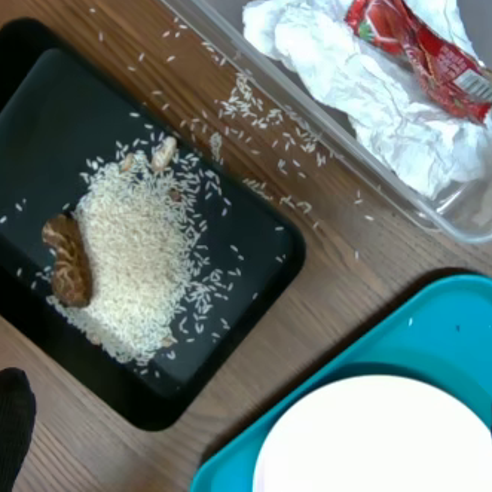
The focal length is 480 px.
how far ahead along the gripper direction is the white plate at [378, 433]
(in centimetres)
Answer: approximately 19 centimetres
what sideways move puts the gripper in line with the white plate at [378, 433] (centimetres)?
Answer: right: 8 centimetres
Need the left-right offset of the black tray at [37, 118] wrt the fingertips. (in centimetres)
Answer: left: 18 centimetres
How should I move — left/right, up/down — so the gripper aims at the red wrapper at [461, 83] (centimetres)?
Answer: right: 12 centimetres; up: 2 centimetres
